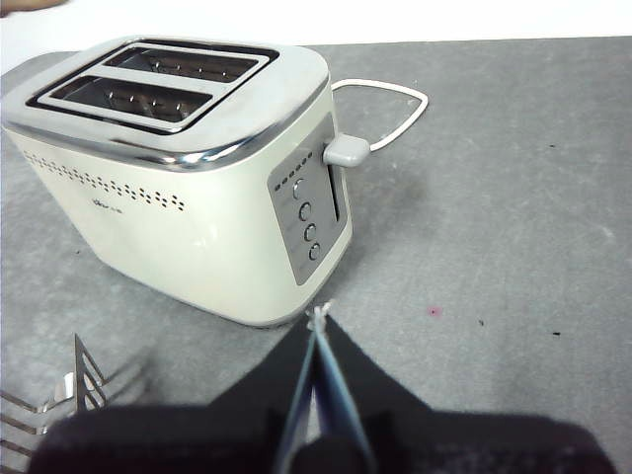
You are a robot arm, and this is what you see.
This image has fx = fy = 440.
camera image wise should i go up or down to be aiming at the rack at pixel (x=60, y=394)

Down

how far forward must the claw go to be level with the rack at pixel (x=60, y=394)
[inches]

Approximately 6.6 inches

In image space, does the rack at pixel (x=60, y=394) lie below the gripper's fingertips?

Yes

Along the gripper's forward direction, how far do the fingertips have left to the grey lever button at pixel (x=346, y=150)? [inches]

Approximately 7.7 inches

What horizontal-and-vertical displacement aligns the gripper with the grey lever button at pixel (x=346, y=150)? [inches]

0.6 inches right; 0.6 inches up

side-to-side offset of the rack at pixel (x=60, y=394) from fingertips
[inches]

8.1 inches left

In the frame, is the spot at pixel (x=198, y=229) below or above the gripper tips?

Above

